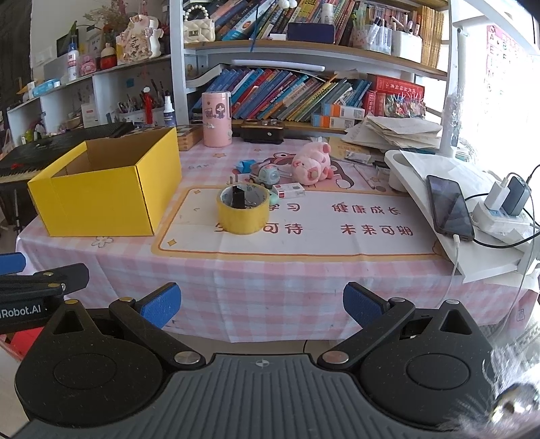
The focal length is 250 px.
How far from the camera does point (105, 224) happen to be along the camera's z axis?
13.24 inches

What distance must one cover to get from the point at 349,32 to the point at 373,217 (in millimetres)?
667

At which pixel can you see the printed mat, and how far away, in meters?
(304, 233), 0.367 meters

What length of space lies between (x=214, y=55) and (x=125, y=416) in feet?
3.579

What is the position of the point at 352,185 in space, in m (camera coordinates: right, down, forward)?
(0.193, -0.082, 0.502)

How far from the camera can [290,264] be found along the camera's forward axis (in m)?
0.316

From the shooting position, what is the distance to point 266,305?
33.5 centimetres

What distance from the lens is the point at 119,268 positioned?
32.8 centimetres

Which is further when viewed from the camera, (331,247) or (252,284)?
(331,247)

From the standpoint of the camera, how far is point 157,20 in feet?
1.875

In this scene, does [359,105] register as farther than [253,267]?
Yes

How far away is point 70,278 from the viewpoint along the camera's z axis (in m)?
0.123

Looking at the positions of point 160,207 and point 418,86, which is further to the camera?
point 418,86

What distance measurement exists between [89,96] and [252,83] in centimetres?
89.6

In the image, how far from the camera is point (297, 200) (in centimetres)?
44.5

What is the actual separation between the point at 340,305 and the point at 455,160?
48.4 cm

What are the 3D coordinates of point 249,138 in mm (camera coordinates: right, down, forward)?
(-33, -253, 710)

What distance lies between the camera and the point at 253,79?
740 millimetres
